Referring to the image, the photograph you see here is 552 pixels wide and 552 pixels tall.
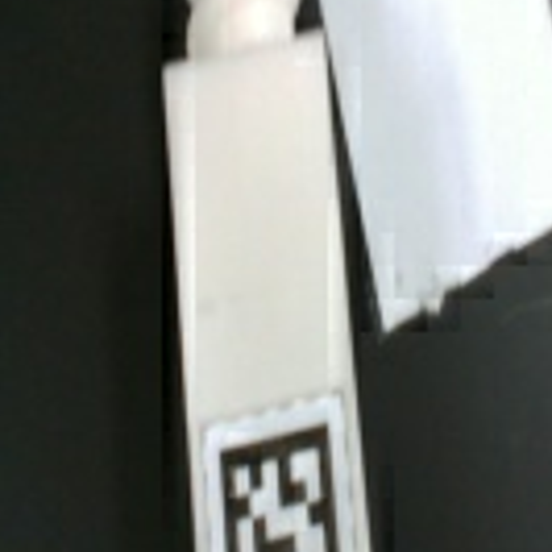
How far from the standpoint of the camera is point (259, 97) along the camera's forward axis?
12.4cm

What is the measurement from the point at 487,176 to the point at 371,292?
0.03 m

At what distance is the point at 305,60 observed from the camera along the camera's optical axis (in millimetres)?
124

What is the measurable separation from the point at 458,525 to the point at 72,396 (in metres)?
0.09

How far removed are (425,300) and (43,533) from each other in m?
0.09

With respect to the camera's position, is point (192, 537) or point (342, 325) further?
point (192, 537)

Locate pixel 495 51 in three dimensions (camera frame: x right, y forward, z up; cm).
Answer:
(5.2, 15.3, 3.0)

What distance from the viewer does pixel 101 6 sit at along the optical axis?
6.30 inches

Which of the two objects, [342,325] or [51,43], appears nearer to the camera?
[342,325]

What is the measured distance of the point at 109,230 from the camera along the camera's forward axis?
0.505 ft

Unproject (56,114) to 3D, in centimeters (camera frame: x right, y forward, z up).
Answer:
(-5.0, 15.8, 2.1)

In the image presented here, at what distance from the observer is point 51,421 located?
5.89 inches

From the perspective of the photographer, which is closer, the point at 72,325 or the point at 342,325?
the point at 342,325

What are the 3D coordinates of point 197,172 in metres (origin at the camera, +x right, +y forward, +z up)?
(-0.014, 0.123, 0.011)

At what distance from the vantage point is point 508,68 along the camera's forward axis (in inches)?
6.01

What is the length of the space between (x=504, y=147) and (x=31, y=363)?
11.1cm

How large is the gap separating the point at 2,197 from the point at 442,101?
102 mm

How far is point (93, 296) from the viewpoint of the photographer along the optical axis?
15.2 cm

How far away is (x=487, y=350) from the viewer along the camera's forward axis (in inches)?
5.74

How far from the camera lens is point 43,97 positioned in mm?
158
